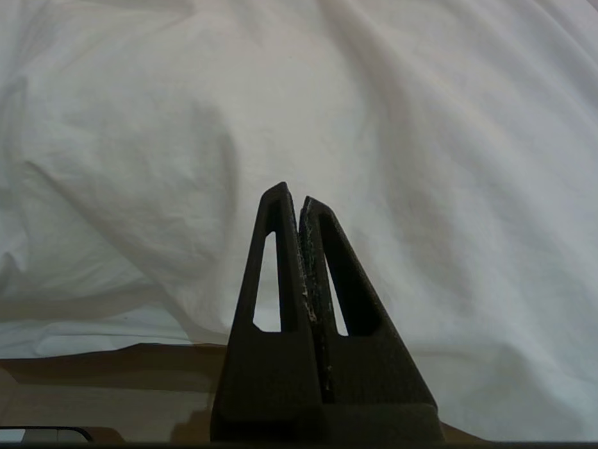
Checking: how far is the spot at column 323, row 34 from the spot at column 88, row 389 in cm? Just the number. 70.0
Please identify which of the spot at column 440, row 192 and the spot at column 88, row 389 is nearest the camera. spot at column 440, row 192
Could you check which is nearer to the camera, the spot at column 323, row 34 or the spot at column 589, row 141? spot at column 589, row 141
